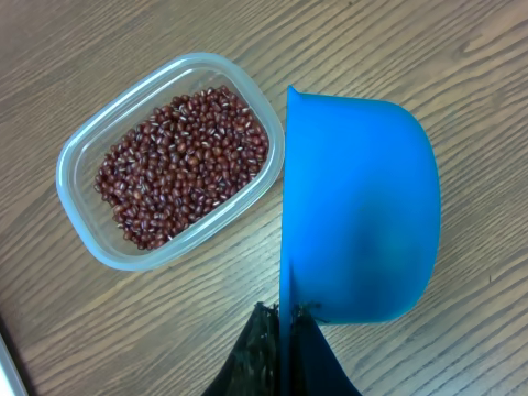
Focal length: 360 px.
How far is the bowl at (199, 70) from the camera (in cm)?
25.1
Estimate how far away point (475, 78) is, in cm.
29.8
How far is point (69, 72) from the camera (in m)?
0.346
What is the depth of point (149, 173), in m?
0.267
